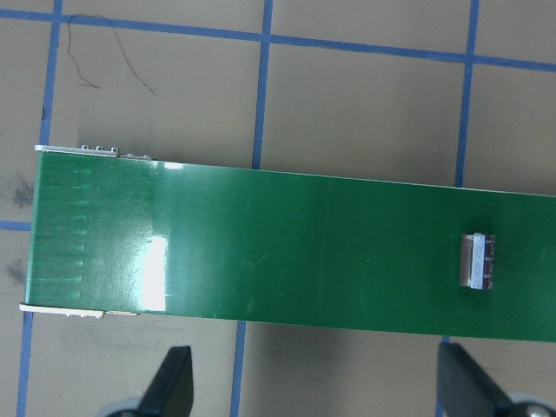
Query: Report the depth value at pixel (267,309). [centimetres] Tell me briefly.
Result: Pixel (267,309) lies at roughly 40.3 centimetres from the camera.
Query: the depth at pixel (460,227) (centimetres)? Tell me briefly.
Result: Pixel (460,227) appears at a camera distance of 41.2 centimetres.
Query: How far into the scene is pixel (440,228), counting from the camera (centimetres)? Tell me briefly.
Result: Pixel (440,228) appears at a camera distance of 41.1 centimetres.
Query: How far is pixel (61,249) from me, looking through this camera (centimetres)? Tell me briefly.
Result: The depth of pixel (61,249) is 39.6 centimetres.
Query: Pixel (463,172) — depth (centimetres)? Tell me briefly.
Result: The camera sees pixel (463,172) at a depth of 48.0 centimetres.
